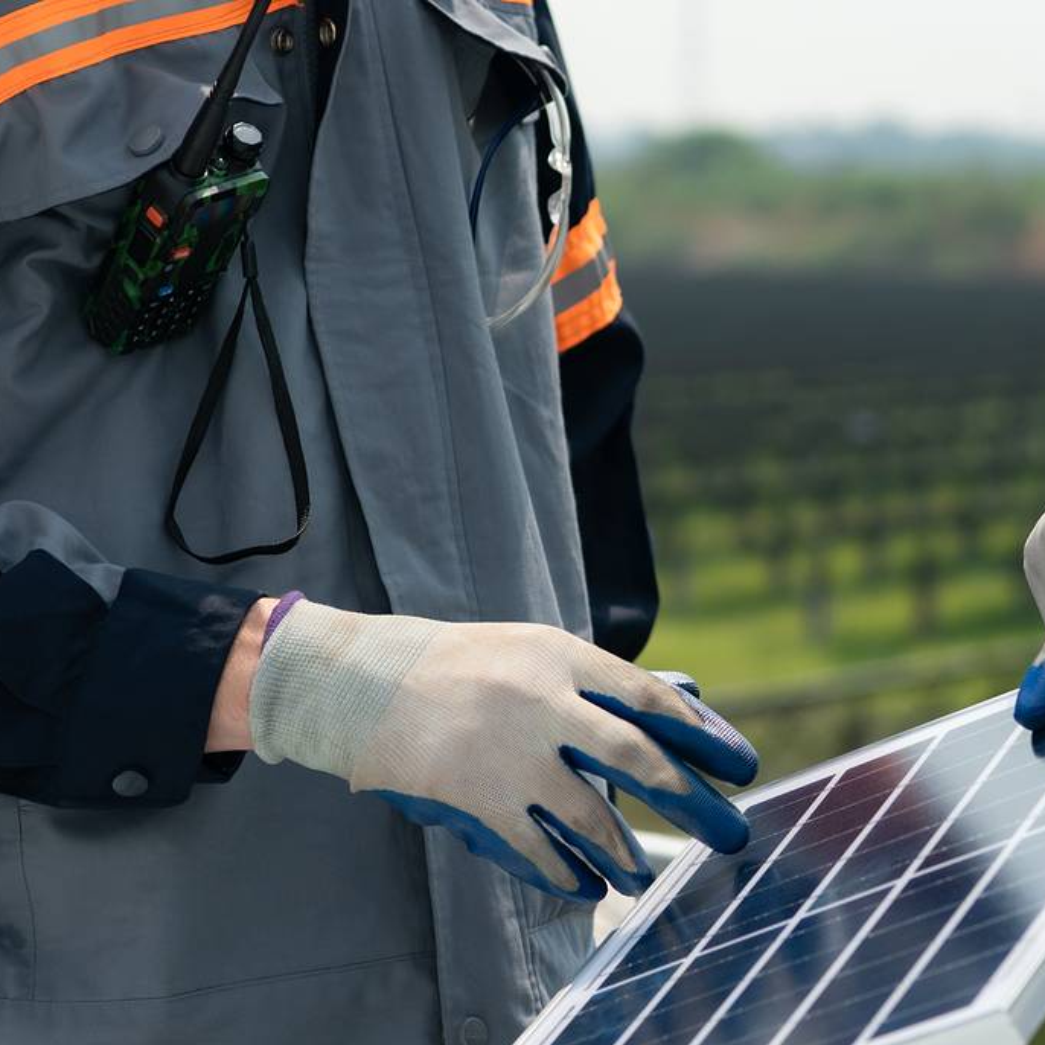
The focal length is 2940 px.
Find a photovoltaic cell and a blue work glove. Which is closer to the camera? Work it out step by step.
Photovoltaic cell: at (835, 923), depth ≈ 107.5 cm
Blue work glove: at (498, 739), depth ≈ 118.6 cm
Comparison: 107.5 < 118.6
Closer: photovoltaic cell
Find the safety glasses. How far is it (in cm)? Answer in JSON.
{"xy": [555, 200], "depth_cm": 136.9}
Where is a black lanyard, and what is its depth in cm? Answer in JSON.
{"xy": [209, 415], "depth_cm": 123.2}
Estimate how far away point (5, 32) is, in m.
1.205
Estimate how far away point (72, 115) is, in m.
1.206
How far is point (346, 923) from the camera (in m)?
1.269
